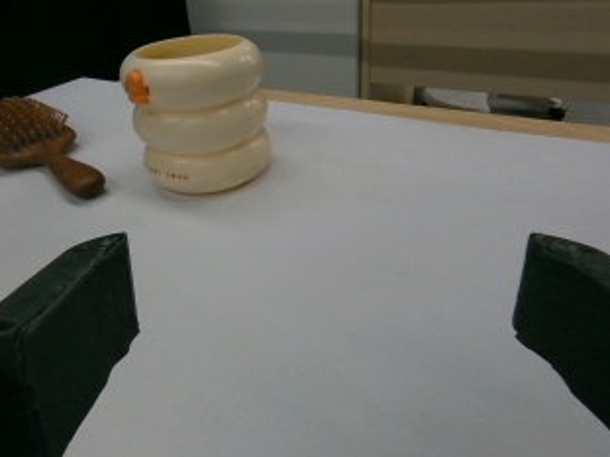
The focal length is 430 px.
1. Is the hairbrush positioned on the right or on the left of the cup, as seen in the image?
Left
2. Does the cup span more than 4 cm in width? (Y/N)
Y
